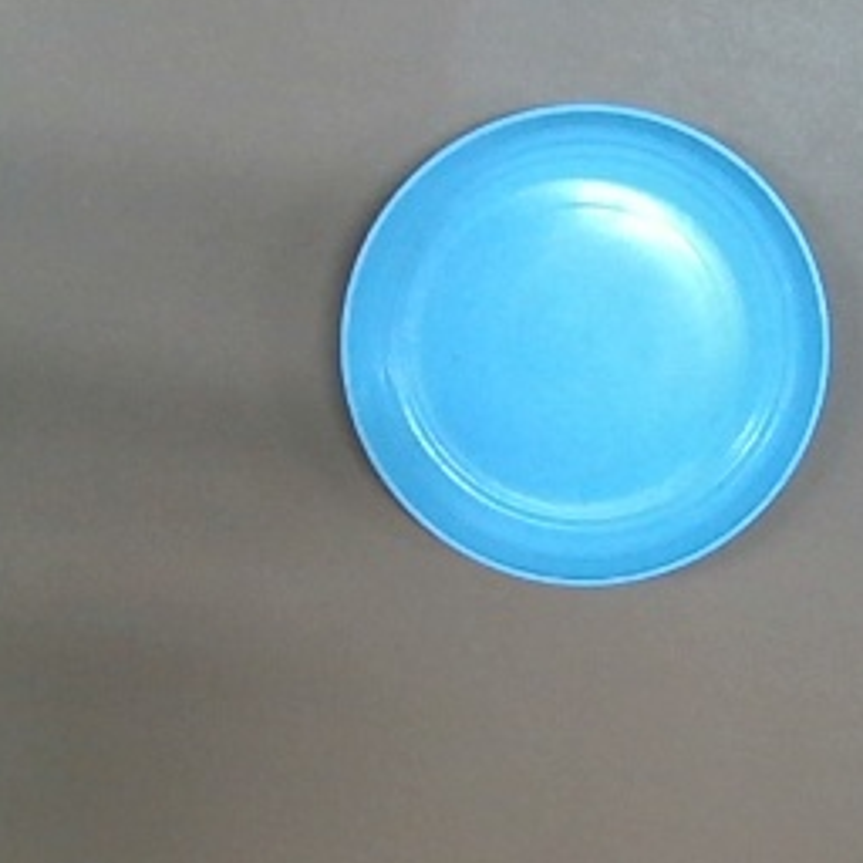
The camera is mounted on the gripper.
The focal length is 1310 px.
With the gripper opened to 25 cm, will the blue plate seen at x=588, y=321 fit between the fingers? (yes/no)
yes
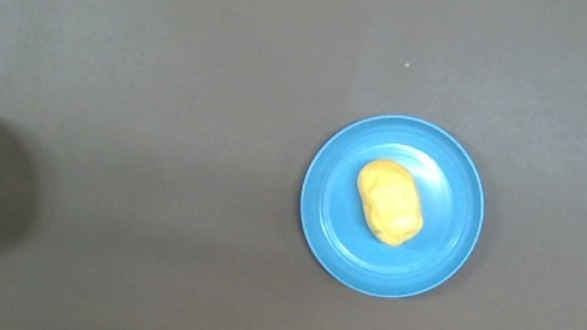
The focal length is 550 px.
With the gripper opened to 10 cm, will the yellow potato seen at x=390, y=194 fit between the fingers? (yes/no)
yes
